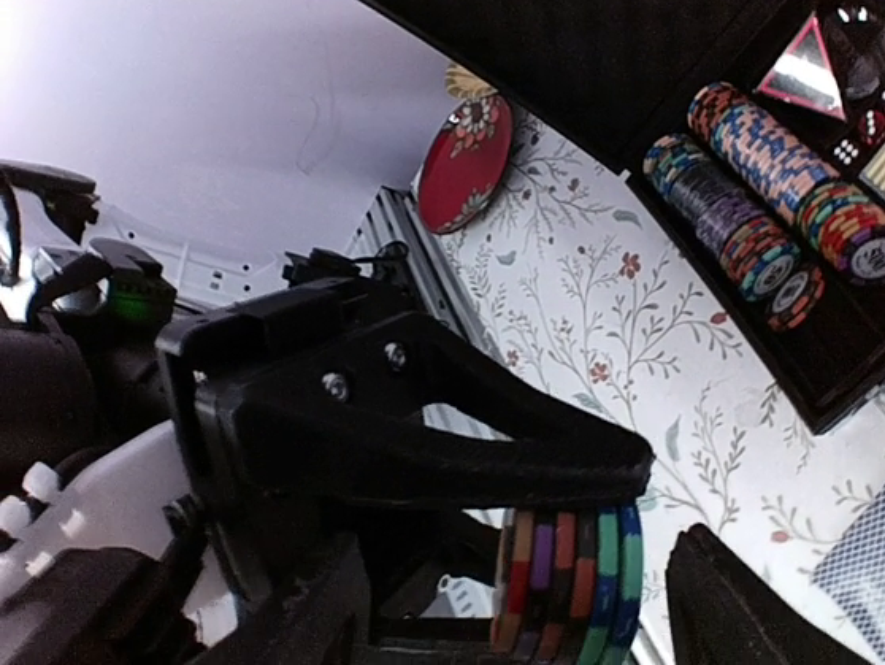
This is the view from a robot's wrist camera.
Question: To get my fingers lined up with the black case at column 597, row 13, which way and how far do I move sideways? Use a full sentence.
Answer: Measured left/right from the fingertips, the black case sits 0.053m right.

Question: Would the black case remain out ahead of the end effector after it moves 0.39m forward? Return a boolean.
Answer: false

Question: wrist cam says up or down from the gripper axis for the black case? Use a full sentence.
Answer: Judging by the wrist camera, the tool tip reaches alignment with the black case by moving up.

